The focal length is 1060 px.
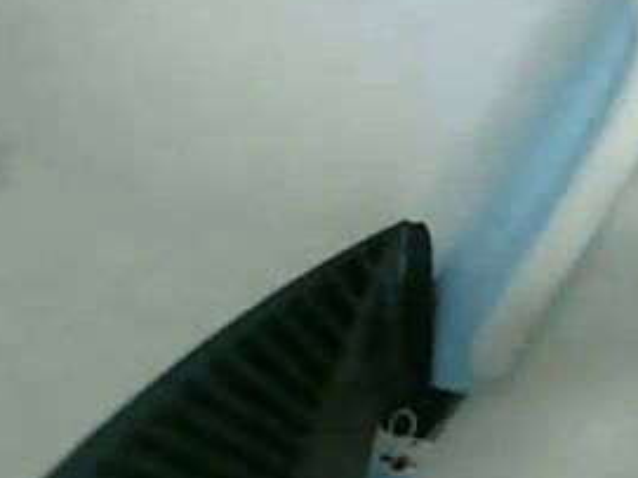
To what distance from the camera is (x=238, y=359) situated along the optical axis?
111mm

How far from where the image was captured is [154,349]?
14.9 centimetres

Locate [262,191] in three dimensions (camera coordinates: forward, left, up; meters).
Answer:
(0.136, 0.007, 0.006)

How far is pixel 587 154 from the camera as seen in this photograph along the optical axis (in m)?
0.121

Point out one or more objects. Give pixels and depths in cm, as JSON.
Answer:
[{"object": "blue pen", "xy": [580, 130], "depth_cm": 12.0}]

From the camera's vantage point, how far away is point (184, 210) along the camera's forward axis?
14.0cm

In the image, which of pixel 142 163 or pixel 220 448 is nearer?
pixel 220 448

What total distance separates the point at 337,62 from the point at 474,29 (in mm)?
17

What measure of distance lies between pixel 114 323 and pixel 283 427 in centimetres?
5.2

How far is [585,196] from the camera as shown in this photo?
0.123 m

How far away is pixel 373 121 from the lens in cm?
12.8

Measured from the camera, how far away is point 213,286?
5.63 inches

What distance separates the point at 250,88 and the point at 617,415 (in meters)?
0.062

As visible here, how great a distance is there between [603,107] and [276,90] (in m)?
0.040

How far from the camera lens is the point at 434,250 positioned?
5.29 inches

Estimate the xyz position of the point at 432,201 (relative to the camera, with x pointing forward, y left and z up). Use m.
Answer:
(0.131, -0.014, 0.004)

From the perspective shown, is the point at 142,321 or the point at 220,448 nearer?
the point at 220,448
